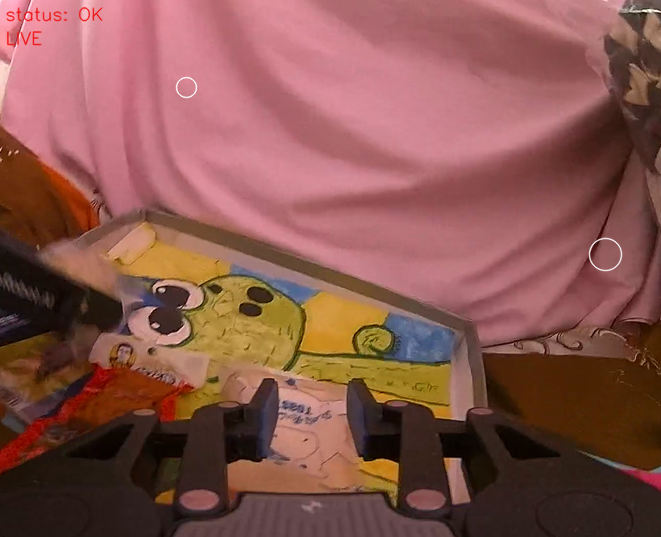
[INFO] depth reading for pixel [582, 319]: 34.4 centimetres
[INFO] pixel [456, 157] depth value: 33.6 centimetres
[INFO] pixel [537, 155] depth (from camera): 33.8 centimetres
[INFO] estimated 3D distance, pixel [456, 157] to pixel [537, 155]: 9.2 centimetres
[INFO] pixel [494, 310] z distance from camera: 35.2 centimetres
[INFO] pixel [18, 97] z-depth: 33.1 centimetres
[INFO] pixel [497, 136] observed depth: 33.7 centimetres
